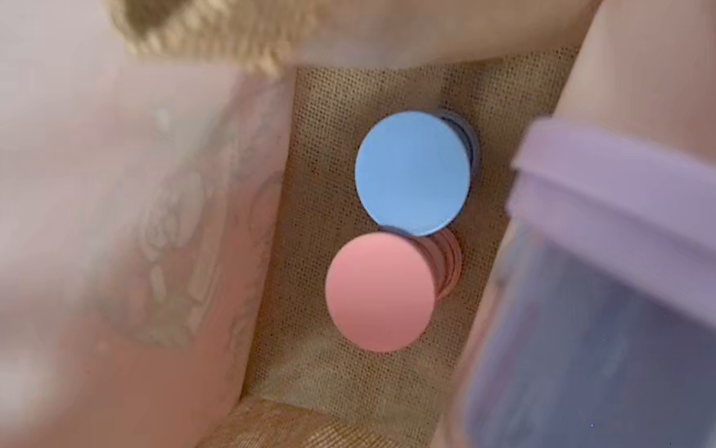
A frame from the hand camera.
### i need the depth for the spot at (241, 291)
[A] 27.8 cm
[B] 18.0 cm
A

### how far apart the spot at (122, 282) and the spot at (6, 328)
[A] 2.0 cm
[B] 4.4 cm
B

### Report the depth value at the spot at (238, 300).
[A] 12.7 cm
[B] 27.8 cm
B

